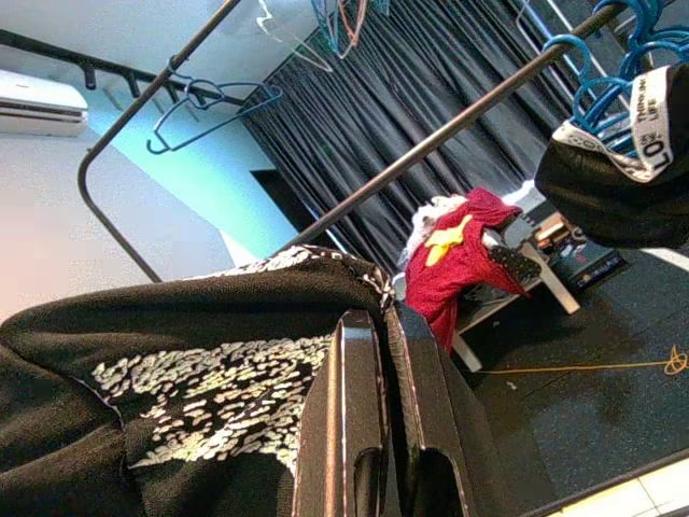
Would you say the spot at pixel x=475, y=268 is behind the spot at pixel x=453, y=488, depth-wise, from the camera's view? Answer yes or no.

Yes.

how far is it the spot at pixel x=673, y=449 to the spot at pixel x=314, y=396

About 111.4 centimetres.

For this image, is the camera closer to the spot at pixel x=314, y=396 or not, when compared with the spot at pixel x=510, y=279? Answer yes or no.

Yes.

camera to the spot at pixel x=216, y=477 distance pls

About 12.3 centimetres.

Which is closest to the camera between the spot at pixel x=310, y=268 and the spot at pixel x=673, y=449?

The spot at pixel x=310, y=268.

how far the spot at pixel x=216, y=477 from the spot at pixel x=453, y=488

About 8.3 centimetres.

